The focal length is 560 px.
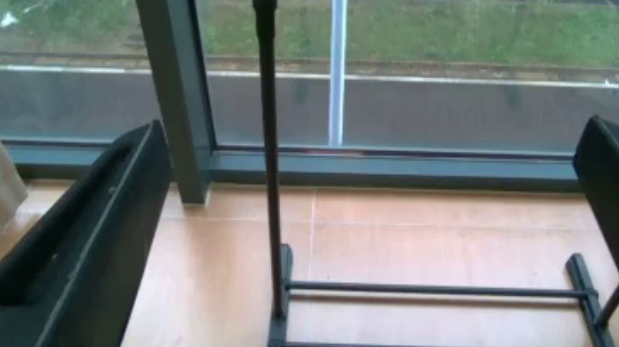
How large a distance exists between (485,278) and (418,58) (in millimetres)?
524

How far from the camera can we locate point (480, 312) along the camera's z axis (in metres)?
1.02

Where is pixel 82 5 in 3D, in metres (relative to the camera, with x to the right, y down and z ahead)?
(-0.501, -0.373, 1.240)

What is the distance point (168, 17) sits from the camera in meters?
1.02

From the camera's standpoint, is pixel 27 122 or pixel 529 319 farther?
pixel 27 122

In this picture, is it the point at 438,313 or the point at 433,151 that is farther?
the point at 433,151

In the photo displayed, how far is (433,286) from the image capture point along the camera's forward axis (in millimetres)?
1035

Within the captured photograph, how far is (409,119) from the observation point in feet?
4.56

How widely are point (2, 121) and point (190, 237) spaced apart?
64.0 cm

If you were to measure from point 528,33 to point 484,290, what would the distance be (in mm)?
606

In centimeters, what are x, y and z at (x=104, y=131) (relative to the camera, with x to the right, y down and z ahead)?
(-53.6, -11.2, 147.8)

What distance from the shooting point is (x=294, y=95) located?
4.385ft

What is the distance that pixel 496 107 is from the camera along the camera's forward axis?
1.37 m

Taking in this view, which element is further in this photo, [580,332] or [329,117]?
[329,117]

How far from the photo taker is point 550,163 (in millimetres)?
1373

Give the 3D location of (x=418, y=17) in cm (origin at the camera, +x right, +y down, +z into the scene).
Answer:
(24.2, -34.5, 120.5)

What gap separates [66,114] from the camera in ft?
4.72

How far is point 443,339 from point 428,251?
21.2 centimetres

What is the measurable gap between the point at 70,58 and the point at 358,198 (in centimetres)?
76.0

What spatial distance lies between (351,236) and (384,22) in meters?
0.47

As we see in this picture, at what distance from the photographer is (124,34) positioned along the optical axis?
1288mm
